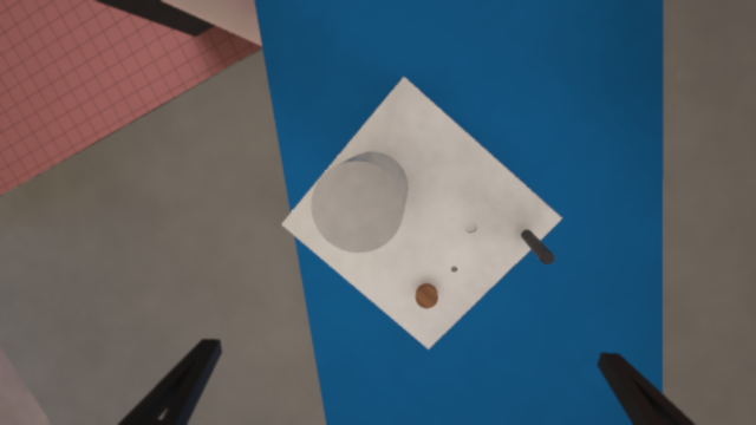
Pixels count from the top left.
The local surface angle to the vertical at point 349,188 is 90 deg.
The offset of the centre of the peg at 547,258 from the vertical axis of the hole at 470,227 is 0.038 m.
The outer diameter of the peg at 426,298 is 0.016 m.
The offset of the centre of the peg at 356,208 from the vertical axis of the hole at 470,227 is 0.073 m.
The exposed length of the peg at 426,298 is 0.008 m.
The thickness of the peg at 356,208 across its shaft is 0.050 m.
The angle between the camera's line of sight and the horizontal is 77 deg.
